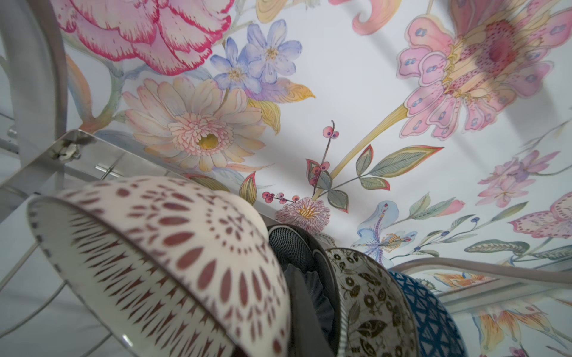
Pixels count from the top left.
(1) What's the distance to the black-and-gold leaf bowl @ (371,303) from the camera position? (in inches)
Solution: 7.7 in
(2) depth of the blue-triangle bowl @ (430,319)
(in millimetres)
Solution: 183 mm
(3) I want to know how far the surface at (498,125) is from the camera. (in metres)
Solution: 0.222 m
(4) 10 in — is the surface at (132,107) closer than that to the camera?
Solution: yes
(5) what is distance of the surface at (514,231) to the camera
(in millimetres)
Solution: 340 mm
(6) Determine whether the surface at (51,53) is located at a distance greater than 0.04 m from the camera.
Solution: yes
